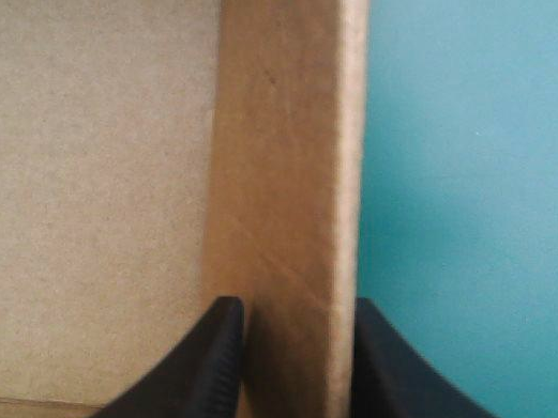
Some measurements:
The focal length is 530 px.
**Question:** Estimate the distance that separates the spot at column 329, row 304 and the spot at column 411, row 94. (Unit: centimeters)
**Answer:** I'd say 10.5 cm.

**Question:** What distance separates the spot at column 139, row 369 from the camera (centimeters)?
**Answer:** About 19.2 cm from the camera.

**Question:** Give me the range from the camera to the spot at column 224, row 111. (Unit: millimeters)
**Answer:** Roughly 164 mm from the viewpoint.

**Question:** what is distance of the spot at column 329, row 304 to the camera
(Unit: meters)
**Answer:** It's roughly 0.088 m from the lens.

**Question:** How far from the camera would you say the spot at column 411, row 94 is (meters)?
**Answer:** 0.171 m from the camera.

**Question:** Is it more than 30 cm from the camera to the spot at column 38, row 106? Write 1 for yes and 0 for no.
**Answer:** 0

